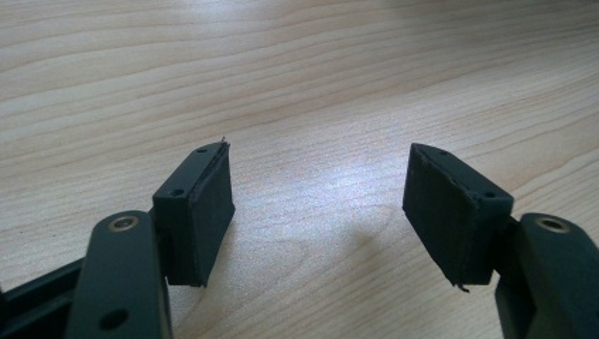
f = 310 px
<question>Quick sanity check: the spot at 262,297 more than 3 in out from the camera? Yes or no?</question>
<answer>yes</answer>
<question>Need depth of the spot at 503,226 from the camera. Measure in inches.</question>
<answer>roughly 3 in</answer>
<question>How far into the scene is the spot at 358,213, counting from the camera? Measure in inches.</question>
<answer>roughly 5 in</answer>
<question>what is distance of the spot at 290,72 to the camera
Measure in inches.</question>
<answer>roughly 6 in</answer>
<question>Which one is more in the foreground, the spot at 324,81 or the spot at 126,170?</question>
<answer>the spot at 126,170</answer>
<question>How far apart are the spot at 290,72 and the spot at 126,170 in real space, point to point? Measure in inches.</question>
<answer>roughly 3 in</answer>
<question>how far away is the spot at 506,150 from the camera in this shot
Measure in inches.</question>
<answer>roughly 6 in</answer>
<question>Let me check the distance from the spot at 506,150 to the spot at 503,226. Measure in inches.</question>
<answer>roughly 4 in</answer>
